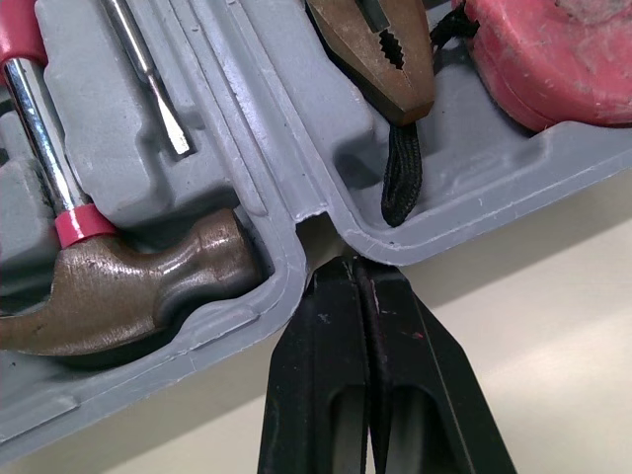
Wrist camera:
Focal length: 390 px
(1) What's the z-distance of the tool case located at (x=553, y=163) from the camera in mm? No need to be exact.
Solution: 82mm
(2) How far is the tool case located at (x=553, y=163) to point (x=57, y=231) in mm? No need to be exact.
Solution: 118mm
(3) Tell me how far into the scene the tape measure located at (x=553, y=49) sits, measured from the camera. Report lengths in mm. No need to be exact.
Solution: 82mm
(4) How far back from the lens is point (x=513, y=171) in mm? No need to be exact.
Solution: 87mm
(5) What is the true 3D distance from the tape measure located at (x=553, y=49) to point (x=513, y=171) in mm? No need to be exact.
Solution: 27mm
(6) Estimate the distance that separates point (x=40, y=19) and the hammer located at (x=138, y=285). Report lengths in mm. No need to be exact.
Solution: 76mm
